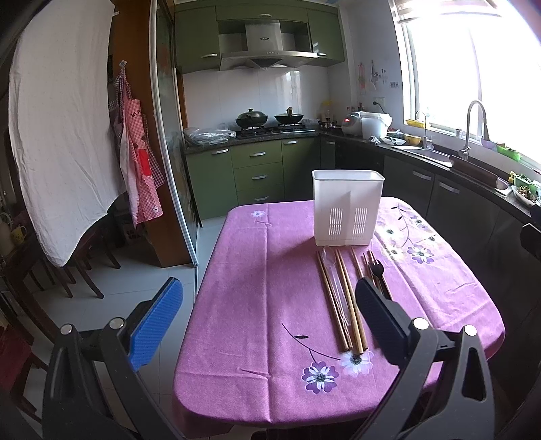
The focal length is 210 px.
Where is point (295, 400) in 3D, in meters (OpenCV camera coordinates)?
(0.033, 0.218, 0.183)

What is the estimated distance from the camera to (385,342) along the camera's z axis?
0.229 ft

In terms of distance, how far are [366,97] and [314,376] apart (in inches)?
89.92

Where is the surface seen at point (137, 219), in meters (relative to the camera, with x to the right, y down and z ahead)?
(-0.819, -0.014, 1.113)

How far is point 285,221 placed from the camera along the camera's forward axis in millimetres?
562

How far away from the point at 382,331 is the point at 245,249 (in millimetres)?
408

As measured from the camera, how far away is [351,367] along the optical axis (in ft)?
0.694

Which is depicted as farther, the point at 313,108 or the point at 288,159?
the point at 313,108

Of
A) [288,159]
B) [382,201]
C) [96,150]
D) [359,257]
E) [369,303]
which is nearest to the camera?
[369,303]

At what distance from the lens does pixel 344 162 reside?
1.580 meters

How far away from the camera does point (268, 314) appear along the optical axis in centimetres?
31.1

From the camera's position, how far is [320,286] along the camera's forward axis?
35.0 cm

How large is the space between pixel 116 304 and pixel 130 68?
1620 millimetres

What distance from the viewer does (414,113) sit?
1.314 meters

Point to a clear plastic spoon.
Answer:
[329,259]

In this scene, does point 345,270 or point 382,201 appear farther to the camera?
point 382,201

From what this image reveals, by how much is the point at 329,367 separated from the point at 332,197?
0.967ft

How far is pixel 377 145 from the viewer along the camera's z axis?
1.147 m
